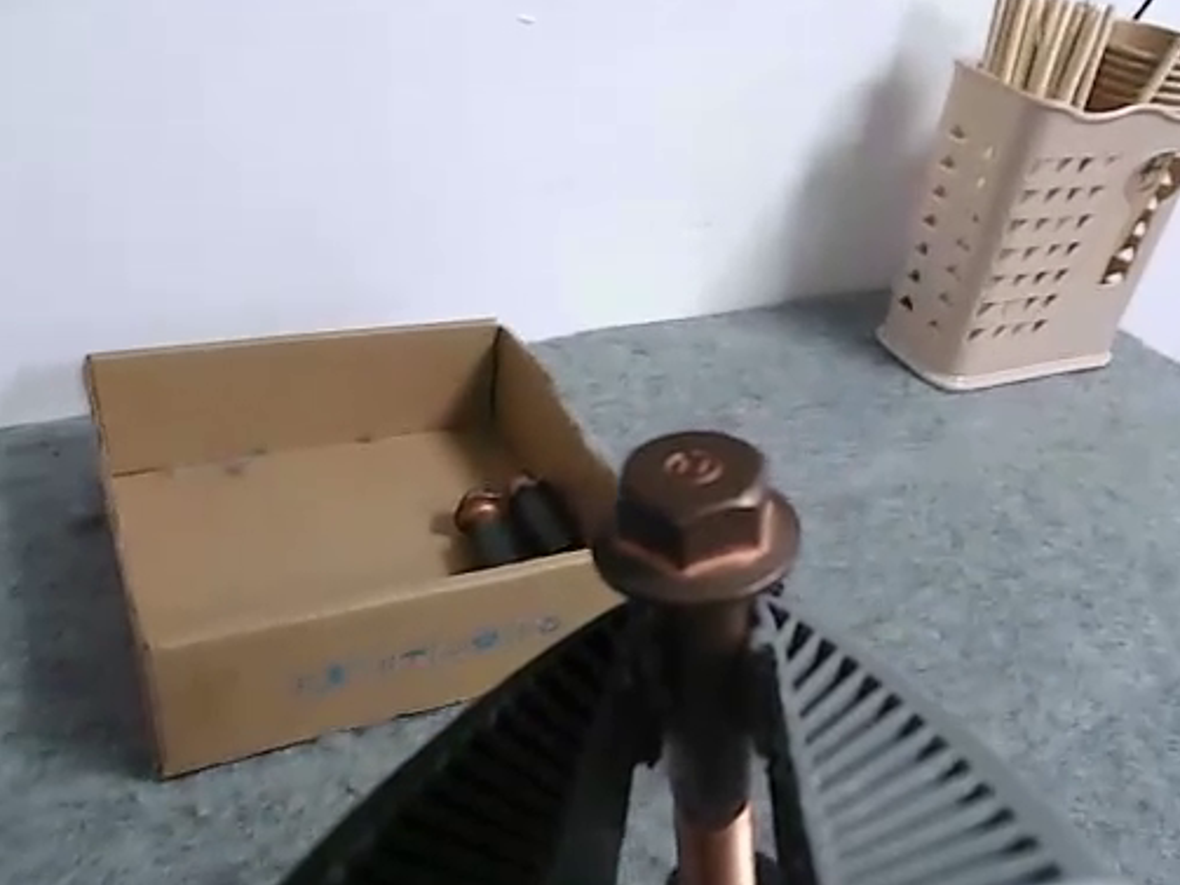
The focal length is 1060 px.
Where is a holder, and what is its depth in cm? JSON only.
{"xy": [1049, 226], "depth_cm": 53.6}
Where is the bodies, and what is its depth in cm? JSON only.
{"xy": [543, 519], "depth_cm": 39.2}
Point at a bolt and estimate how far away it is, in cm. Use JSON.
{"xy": [700, 512], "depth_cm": 10.3}
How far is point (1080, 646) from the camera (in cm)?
42.3
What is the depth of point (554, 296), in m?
0.526
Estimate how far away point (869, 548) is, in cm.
44.8
